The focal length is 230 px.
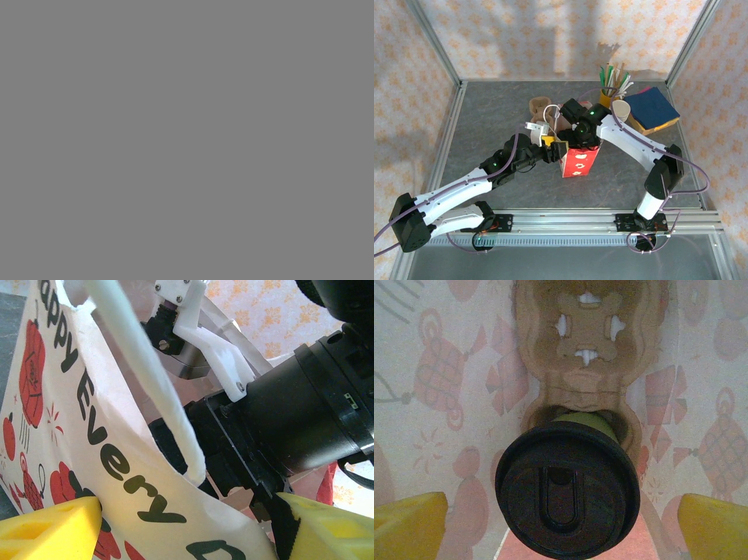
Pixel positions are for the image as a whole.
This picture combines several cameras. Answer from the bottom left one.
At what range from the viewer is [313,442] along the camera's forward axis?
0.100 metres

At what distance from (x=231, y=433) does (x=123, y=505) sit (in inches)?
2.12

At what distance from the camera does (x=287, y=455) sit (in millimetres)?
107

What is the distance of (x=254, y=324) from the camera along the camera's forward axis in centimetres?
67.7

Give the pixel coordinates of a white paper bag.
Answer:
[88, 426]

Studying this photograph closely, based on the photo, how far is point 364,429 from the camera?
0.295ft

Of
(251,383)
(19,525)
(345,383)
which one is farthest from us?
(251,383)

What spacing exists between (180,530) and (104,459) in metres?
0.039

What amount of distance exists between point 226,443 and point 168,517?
0.037 metres

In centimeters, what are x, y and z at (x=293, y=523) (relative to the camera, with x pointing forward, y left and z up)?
(7.3, -3.5, -3.3)

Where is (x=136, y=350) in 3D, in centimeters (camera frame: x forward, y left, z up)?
(6.6, 1.4, 2.0)

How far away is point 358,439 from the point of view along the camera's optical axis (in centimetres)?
9.2

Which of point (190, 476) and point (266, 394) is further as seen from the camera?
point (266, 394)

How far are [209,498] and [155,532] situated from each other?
0.088 feet

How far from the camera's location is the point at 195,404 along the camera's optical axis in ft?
0.327

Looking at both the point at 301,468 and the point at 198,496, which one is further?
the point at 301,468

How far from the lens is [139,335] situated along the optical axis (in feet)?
0.215

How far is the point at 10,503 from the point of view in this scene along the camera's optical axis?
256mm
